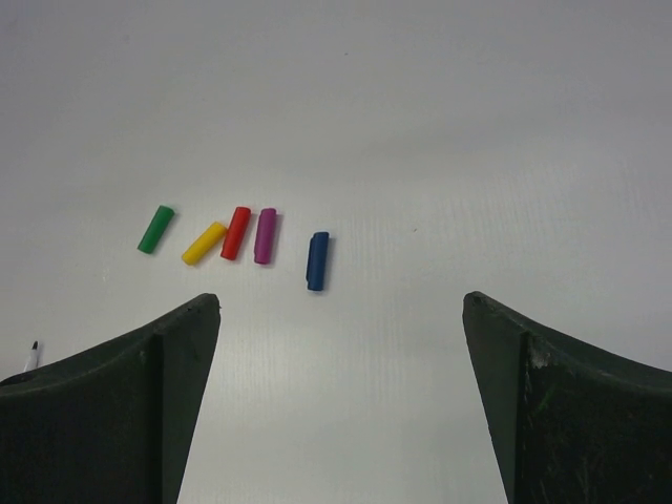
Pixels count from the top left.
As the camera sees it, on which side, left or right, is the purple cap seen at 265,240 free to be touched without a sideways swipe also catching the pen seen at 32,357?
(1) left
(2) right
(2) right
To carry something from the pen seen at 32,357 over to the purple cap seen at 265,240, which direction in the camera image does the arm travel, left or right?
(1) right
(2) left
(1) right
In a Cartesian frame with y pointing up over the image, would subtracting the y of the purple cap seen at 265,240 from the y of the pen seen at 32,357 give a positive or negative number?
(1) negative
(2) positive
(1) negative
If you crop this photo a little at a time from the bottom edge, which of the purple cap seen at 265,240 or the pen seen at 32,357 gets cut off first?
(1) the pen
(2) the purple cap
(1) the pen
